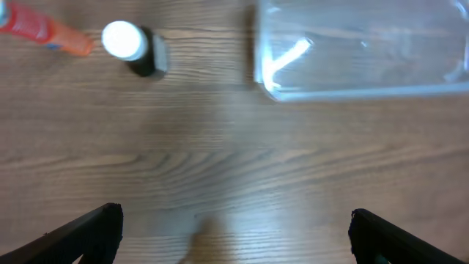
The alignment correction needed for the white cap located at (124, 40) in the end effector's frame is 9.0 cm left and 5.4 cm up.
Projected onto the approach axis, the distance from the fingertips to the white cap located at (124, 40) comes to 13.7 cm.
